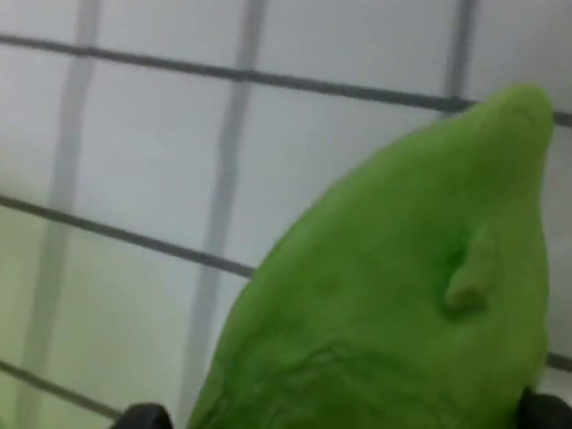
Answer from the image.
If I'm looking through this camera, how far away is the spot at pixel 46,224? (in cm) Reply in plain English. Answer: The spot at pixel 46,224 appears at a camera distance of 22 cm.
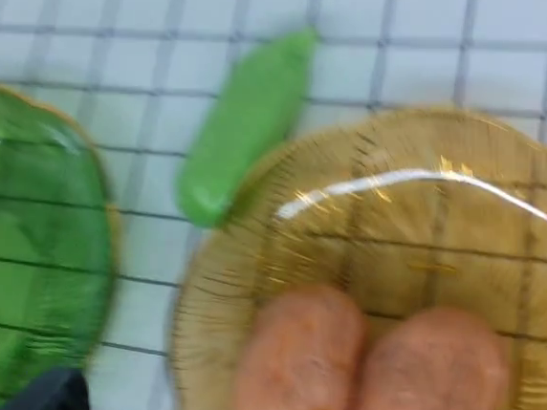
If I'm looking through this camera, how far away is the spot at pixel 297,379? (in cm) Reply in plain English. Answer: The spot at pixel 297,379 appears at a camera distance of 41 cm.
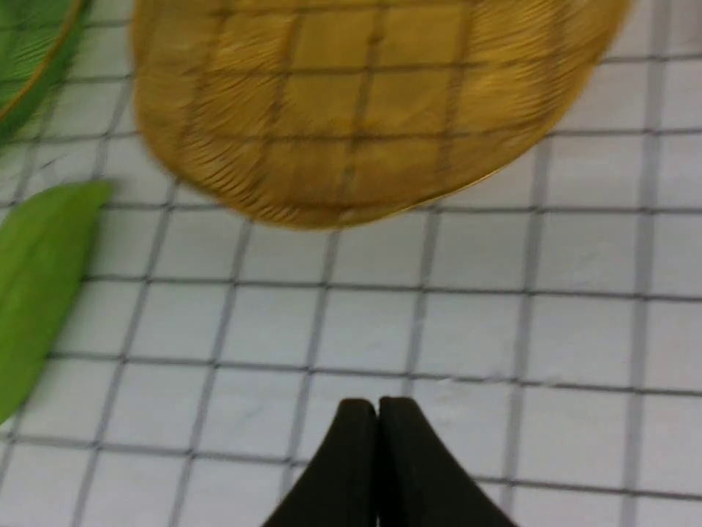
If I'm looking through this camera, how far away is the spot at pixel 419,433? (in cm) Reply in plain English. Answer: The spot at pixel 419,433 appears at a camera distance of 10 cm.
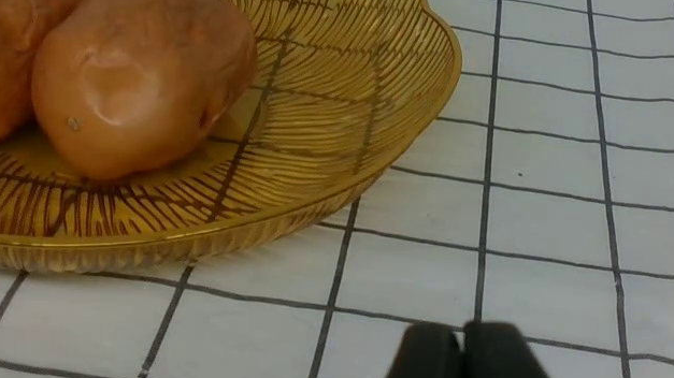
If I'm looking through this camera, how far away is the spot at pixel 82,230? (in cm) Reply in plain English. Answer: The spot at pixel 82,230 appears at a camera distance of 34 cm.
